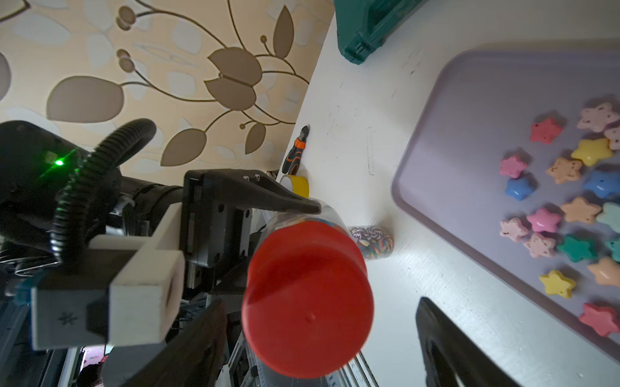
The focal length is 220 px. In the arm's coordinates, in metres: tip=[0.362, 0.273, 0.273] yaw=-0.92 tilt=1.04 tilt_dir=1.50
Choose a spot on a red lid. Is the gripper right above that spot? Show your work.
Red lid: pixel (306, 302)
Spot straight below the gripper: (325, 310)
Error right in the image ~ -0.006 m
Error up in the image ~ 0.003 m
Image right, in the arm's axes = (cos(yaw), sin(yaw)) = (cos(-0.92), sin(-0.92)) = (0.606, -0.796)
Image up, in the arm's axes = (-sin(yaw), cos(yaw)) = (0.796, 0.606)
Move = error right * image right + error up * image up = -0.006 * (0.606, -0.796) + 0.003 * (0.796, 0.606) = (-0.001, 0.007) m
Target = tip + move = (0.362, 0.273) + (-0.001, 0.007) = (0.361, 0.280) m
Distance to move = sqrt((-0.001)**2 + 0.007**2) = 0.007 m
Lined up (within 0.02 m)? 0.007 < 0.02, so yes
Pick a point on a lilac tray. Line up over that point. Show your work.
Lilac tray: pixel (453, 133)
Spot straight below the gripper: (325, 310)
Error right in the image ~ -0.029 m, after correcting for the viewing angle (in raw pixels, the point is right of the landing spot)
Error up in the image ~ 0.147 m
Image right, in the arm's axes = (cos(yaw), sin(yaw)) = (cos(-0.92), sin(-0.92)) = (0.606, -0.796)
Image up, in the arm's axes = (-sin(yaw), cos(yaw)) = (0.796, 0.606)
Move = error right * image right + error up * image up = -0.029 * (0.606, -0.796) + 0.147 * (0.796, 0.606) = (0.099, 0.112) m
Target = tip + move = (0.362, 0.273) + (0.099, 0.112) = (0.461, 0.385) m
Distance to move = sqrt(0.099**2 + 0.112**2) = 0.149 m
Lined up to begin with (within 0.02 m)? 0.149 >= 0.02, so no
